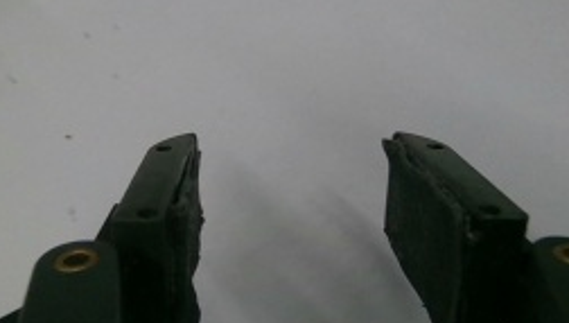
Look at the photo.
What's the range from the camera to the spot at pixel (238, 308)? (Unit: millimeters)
116 mm
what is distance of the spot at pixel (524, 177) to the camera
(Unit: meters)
0.129 m
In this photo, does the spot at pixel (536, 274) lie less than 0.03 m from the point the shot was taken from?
No
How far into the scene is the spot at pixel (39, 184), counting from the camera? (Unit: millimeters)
132 mm
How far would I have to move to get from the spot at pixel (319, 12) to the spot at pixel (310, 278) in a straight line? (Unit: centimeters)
8.5 cm
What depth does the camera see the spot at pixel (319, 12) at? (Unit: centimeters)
15.7 cm
